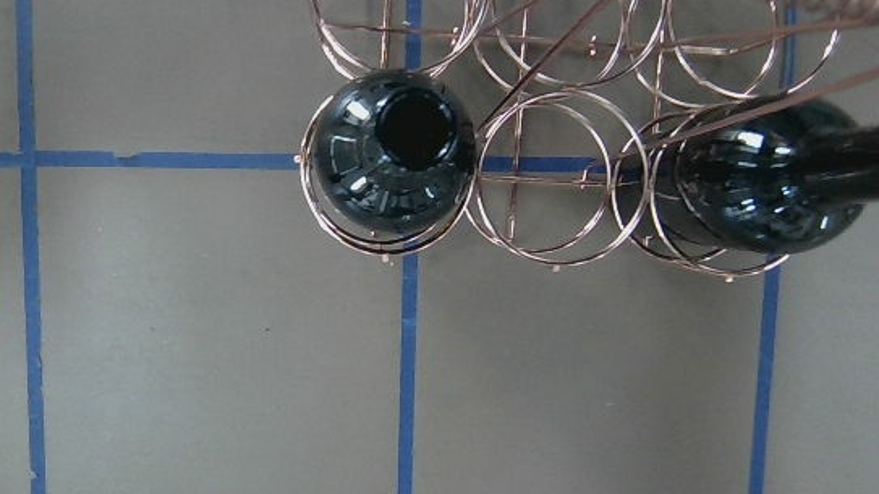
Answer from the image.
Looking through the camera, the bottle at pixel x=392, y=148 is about 8.9 inches away.
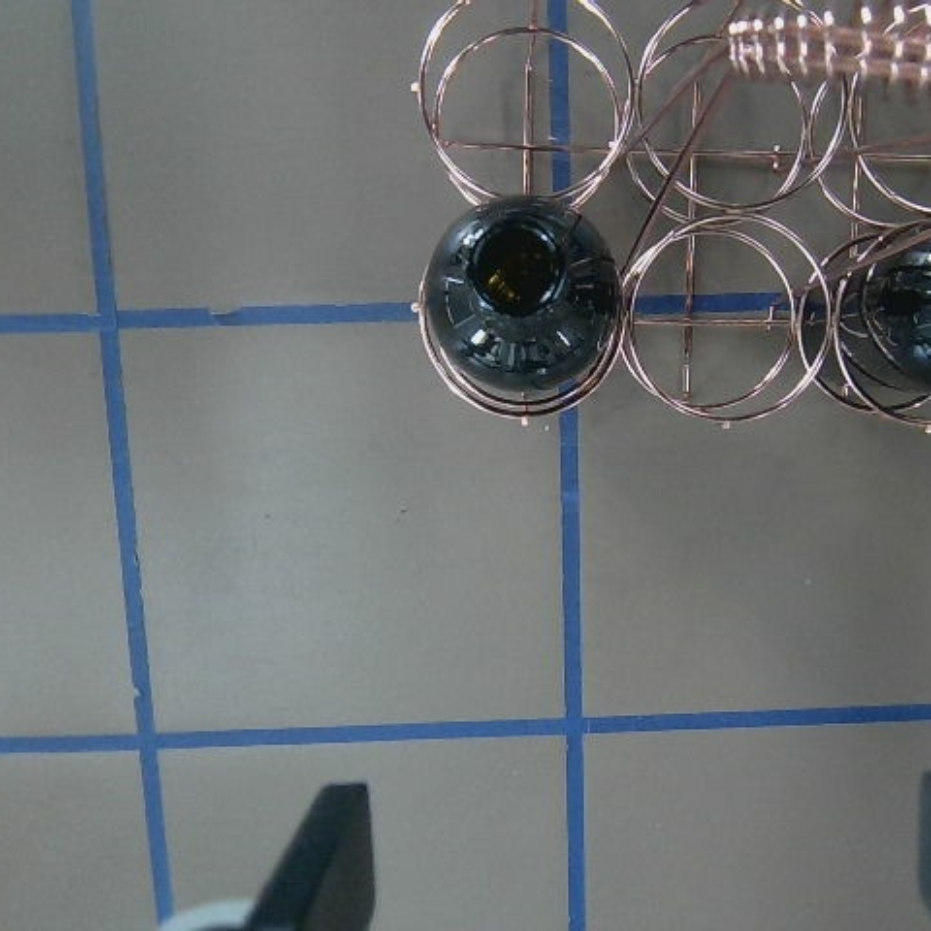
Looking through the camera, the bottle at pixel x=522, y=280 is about 9.1 inches away.
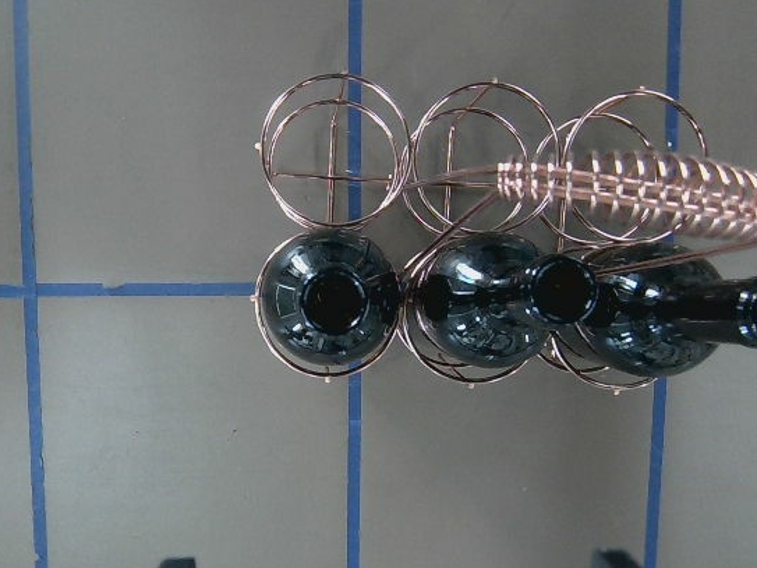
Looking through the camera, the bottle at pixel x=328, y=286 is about 9.2 inches away.
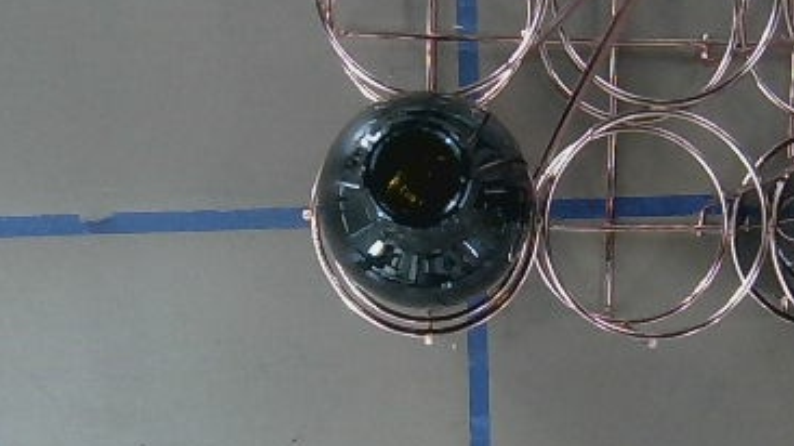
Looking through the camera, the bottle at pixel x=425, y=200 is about 9.2 inches away.
